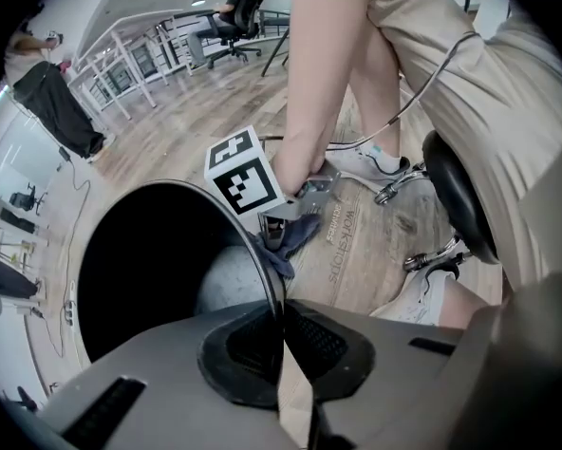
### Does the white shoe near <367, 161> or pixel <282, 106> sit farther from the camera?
pixel <282, 106>

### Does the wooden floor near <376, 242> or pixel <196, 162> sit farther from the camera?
pixel <196, 162>

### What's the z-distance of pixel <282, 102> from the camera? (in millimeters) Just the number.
566

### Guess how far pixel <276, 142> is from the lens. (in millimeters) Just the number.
457

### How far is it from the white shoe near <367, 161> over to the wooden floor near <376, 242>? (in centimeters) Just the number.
20.7

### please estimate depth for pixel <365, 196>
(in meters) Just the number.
0.374

